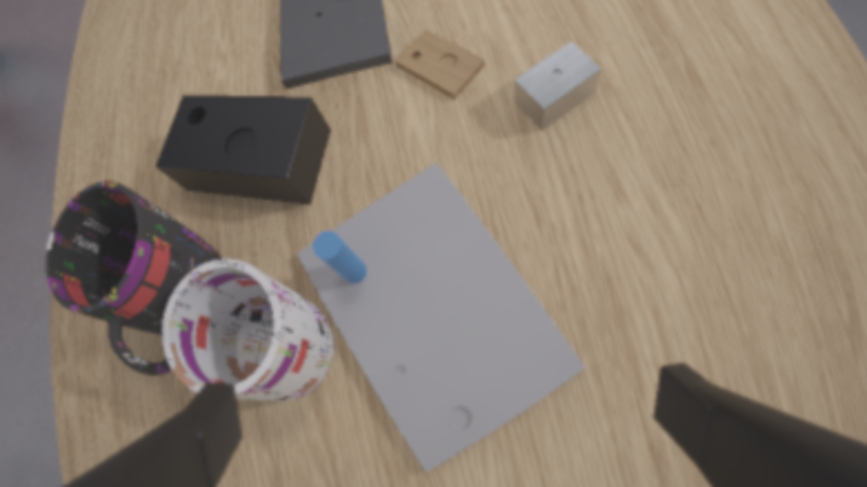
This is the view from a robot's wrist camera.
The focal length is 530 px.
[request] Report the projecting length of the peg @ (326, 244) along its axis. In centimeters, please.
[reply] about 6.6 centimetres
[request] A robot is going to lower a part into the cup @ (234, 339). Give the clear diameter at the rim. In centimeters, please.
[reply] about 7.5 centimetres
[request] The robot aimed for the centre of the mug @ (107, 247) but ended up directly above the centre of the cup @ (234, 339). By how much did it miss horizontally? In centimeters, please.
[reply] about 11.0 centimetres
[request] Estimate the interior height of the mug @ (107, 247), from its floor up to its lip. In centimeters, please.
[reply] about 11.7 centimetres
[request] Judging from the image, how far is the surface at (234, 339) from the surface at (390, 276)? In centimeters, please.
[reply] about 13.2 centimetres
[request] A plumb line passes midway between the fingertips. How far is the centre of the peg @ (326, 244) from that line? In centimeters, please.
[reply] about 14.0 centimetres
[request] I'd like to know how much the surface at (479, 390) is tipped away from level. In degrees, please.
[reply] about 0°
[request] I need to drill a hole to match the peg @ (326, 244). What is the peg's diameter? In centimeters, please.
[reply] about 1.9 centimetres
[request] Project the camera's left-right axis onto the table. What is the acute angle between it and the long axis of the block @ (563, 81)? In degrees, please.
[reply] about 36°
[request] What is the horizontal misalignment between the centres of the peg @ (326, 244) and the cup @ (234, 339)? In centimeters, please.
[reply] about 8.2 centimetres
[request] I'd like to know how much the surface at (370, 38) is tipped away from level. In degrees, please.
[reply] about 0°
